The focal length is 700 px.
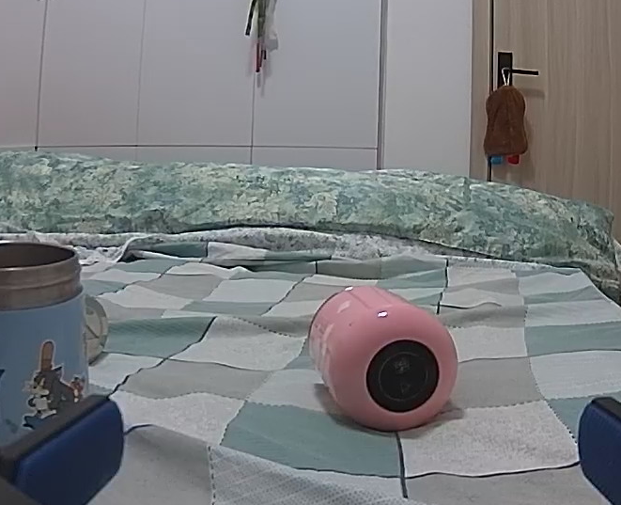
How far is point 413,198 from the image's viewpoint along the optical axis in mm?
1145

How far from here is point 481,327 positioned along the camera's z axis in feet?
2.065

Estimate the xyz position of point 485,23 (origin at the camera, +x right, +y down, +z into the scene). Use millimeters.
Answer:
(572, -756, 2179)

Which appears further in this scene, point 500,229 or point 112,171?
point 112,171

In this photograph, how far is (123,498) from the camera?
301 millimetres

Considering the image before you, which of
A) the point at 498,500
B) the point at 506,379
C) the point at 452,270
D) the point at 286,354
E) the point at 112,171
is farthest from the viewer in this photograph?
the point at 112,171

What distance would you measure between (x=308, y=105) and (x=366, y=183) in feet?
3.884

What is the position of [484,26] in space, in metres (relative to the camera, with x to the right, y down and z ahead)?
(0.569, -0.746, 2.180)

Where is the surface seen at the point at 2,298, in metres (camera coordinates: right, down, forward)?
(-0.142, 0.022, 0.300)

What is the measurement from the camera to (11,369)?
301mm

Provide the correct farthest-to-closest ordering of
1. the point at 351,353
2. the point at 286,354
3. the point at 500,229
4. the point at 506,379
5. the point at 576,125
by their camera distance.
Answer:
1. the point at 576,125
2. the point at 500,229
3. the point at 286,354
4. the point at 506,379
5. the point at 351,353

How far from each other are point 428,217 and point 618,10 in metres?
1.504

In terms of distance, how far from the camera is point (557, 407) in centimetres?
40.2

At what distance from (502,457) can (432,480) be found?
4.7 centimetres

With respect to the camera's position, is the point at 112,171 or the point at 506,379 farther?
the point at 112,171

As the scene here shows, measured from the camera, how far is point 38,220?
4.136ft

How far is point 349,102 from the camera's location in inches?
89.63

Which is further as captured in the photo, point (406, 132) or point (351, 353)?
point (406, 132)

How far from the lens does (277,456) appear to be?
0.358 metres

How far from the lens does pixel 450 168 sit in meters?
2.244

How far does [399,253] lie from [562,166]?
1.340 meters

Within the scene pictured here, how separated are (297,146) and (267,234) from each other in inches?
49.37

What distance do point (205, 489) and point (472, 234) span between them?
2.794 feet
